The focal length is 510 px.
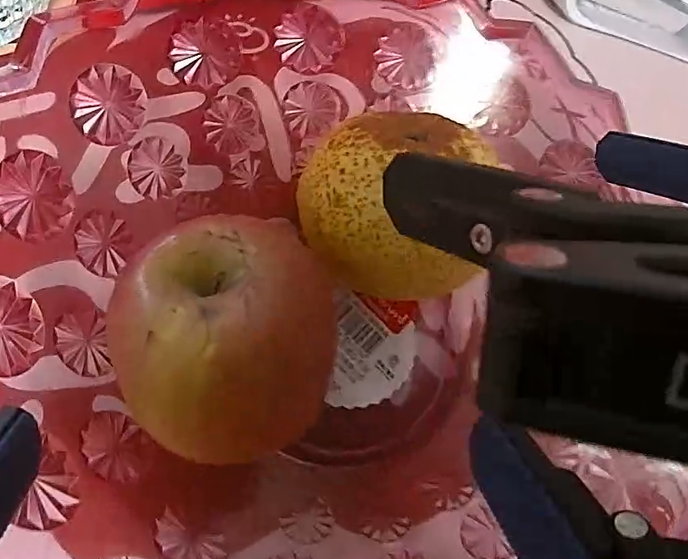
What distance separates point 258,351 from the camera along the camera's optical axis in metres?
0.12

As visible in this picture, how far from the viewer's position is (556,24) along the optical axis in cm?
33.6

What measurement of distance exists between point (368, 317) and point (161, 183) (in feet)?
0.30

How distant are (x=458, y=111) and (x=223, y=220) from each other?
12.3cm

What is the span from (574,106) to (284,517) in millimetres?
194

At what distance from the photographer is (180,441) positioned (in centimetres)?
12.3

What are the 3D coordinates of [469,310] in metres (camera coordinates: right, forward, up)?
(0.053, 0.209, -0.013)

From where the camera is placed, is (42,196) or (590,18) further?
(590,18)

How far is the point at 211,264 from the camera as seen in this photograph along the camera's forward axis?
12.6 cm

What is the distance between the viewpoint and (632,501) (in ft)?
0.47

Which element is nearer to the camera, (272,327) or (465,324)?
(272,327)

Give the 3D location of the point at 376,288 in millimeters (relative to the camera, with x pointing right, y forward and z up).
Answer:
(11, 165, -3)

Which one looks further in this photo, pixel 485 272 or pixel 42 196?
pixel 485 272

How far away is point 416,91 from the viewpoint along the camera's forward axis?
0.21m

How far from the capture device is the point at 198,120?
0.18 meters

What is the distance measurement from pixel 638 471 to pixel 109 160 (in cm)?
21.4

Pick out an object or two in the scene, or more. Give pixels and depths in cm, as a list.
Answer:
- red-green apple [224,338]: 11.6 cm

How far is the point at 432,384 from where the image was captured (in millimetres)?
192
